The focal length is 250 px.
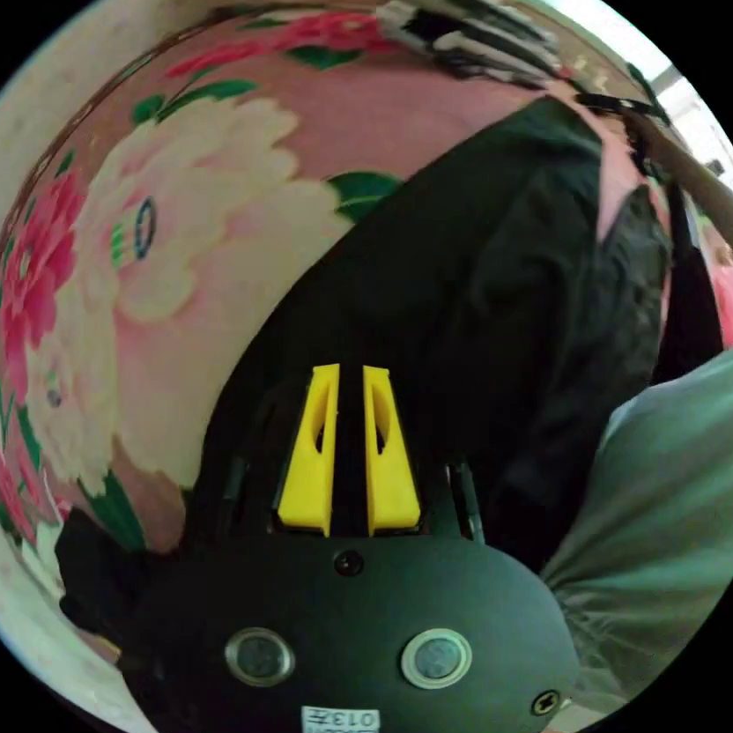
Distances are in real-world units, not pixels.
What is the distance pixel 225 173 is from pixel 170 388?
28.9cm

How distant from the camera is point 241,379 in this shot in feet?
0.76

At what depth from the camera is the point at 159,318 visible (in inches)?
9.12

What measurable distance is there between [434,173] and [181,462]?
0.48 m

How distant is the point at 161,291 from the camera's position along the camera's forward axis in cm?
23.2

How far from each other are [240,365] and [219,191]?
233 millimetres

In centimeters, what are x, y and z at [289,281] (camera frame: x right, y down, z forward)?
(-8.0, -8.9, 24.1)

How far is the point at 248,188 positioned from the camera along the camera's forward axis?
9.40 inches

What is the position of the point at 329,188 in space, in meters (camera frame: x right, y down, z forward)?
(-0.040, -0.209, 0.245)

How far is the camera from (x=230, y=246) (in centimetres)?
23.7

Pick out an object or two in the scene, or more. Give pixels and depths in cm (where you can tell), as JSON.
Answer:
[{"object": "pink flowered bedspread", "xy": [190, 233], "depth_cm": 23.4}, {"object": "black pants", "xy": [470, 292]}]

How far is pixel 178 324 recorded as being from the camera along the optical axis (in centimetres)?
23.4

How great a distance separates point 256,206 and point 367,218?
133 mm

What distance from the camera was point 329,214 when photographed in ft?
0.80

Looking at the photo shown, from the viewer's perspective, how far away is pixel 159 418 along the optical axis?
0.23m
